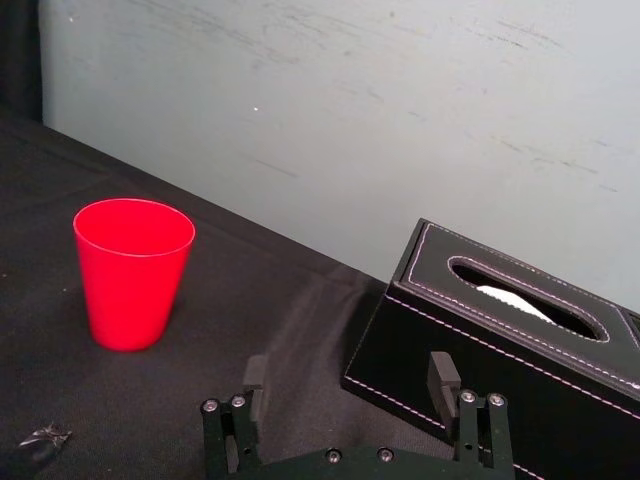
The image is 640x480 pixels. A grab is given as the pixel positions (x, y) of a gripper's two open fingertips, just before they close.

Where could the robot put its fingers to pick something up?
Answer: [[51, 262], [205, 270]]

